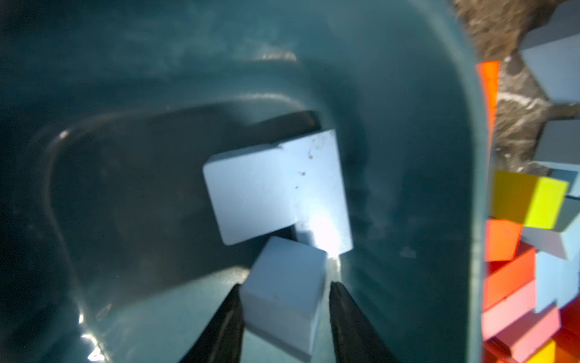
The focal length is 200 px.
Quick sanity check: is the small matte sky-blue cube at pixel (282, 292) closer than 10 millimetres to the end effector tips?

No.

